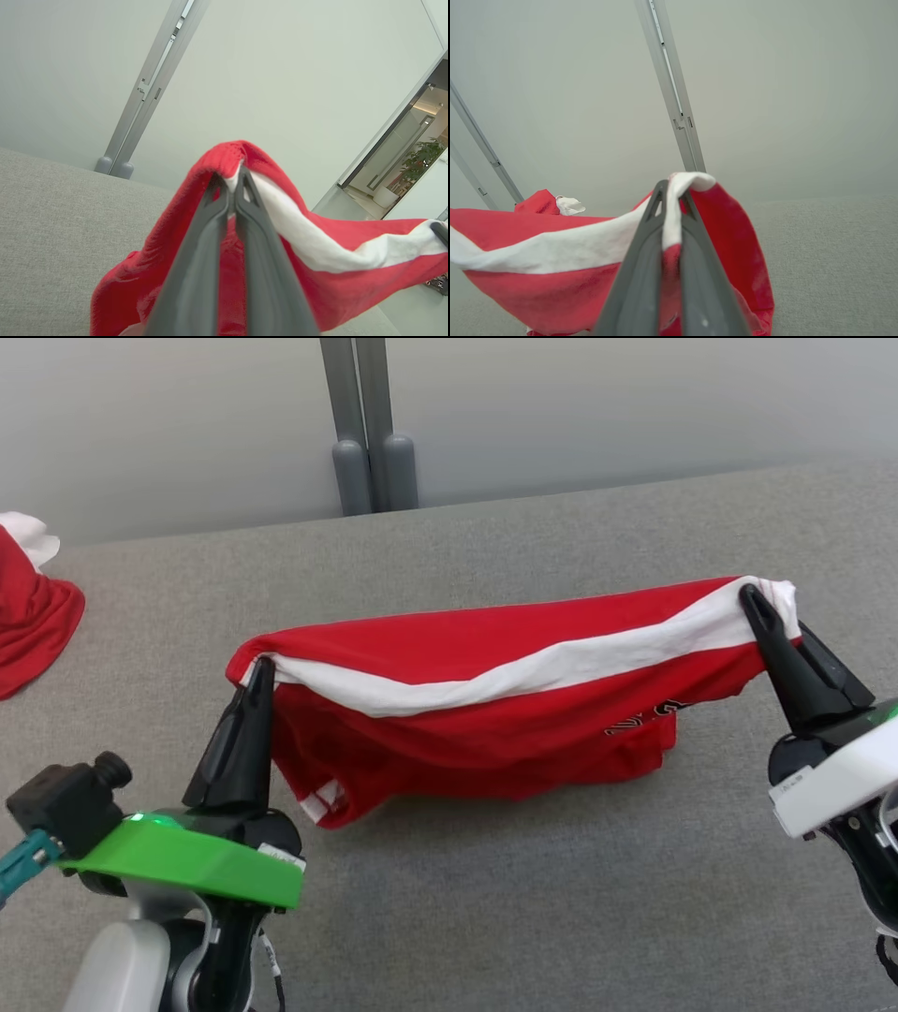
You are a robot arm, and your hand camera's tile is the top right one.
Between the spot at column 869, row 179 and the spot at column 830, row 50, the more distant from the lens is the spot at column 869, row 179.
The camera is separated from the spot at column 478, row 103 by 38.7 inches.
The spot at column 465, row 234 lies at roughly 7.4 inches from the camera.
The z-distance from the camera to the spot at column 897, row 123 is 22.5 inches.
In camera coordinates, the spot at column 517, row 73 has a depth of 33.2 inches.
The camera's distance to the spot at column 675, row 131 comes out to 30.2 inches.
